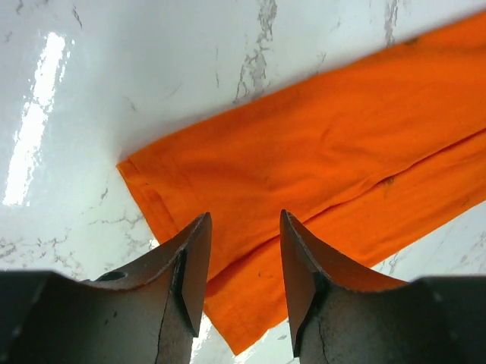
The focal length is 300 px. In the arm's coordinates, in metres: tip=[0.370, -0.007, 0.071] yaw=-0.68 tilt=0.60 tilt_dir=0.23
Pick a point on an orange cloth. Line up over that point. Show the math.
Orange cloth: at (370, 148)
Going straight down, the gripper lands at: (213, 182)
Offset right in the image ≈ 0.131 m
Offset up in the image ≈ 0.005 m
Image right, in the arm's axes = (cos(yaw), sin(yaw)) = (cos(-0.68), sin(-0.68)) = (0.778, -0.629)
Image up, in the arm's axes = (-sin(yaw), cos(yaw)) = (0.629, 0.778)
Move = offset right × image right + offset up × image up = 0.131 × (0.778, -0.629) + 0.005 × (0.629, 0.778) = (0.105, -0.079) m
Goal = tip + move = (0.370, -0.007) + (0.105, -0.079) = (0.475, -0.086) m
Length of the move = √(0.105² + (-0.079)²) = 0.131 m
Lined up before moving (within 0.02 m)? 0.131 ≥ 0.02, so no
